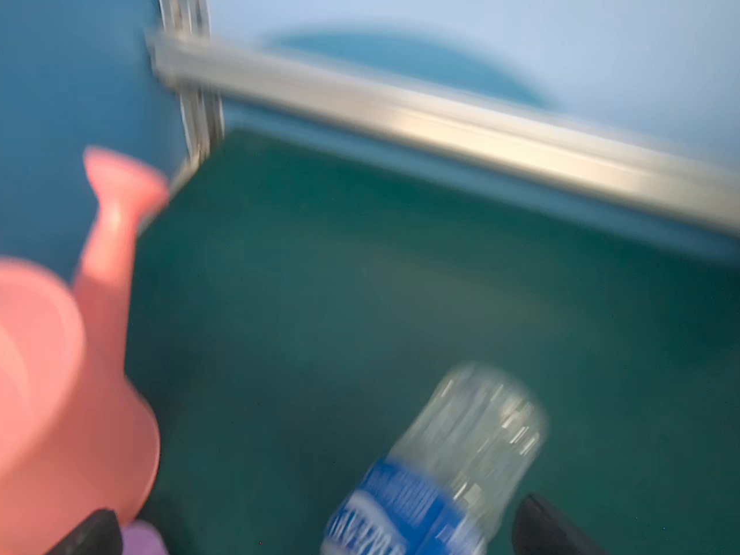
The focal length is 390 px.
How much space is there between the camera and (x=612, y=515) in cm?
24.8

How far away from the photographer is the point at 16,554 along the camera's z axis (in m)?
0.145

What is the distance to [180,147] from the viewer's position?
1.243 ft

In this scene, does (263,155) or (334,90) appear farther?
(263,155)

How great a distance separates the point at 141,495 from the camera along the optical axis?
0.192 m

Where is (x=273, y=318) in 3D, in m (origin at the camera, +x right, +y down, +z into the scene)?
(-0.073, 0.029, 0.278)

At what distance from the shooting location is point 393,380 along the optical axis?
0.270m

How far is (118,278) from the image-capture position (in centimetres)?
17.6

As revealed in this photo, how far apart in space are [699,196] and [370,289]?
0.252 meters

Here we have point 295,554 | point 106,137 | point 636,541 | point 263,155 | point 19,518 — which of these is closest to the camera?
point 19,518

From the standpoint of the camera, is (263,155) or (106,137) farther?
(263,155)

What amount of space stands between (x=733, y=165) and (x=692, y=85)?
72 mm

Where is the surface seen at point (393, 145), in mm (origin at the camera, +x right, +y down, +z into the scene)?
(20, -123, 405)

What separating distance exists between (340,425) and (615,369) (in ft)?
0.677

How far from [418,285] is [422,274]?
0.037 feet

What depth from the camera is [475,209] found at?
38.5 centimetres

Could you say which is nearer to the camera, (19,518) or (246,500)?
(19,518)

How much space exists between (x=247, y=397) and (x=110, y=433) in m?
0.095

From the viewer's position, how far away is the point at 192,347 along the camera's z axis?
253 mm

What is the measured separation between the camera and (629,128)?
353 millimetres

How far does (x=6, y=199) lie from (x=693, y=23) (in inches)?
18.55

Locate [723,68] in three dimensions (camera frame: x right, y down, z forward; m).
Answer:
(0.237, -0.133, 0.312)

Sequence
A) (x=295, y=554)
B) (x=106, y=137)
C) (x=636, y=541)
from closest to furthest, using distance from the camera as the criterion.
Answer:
(x=295, y=554), (x=636, y=541), (x=106, y=137)
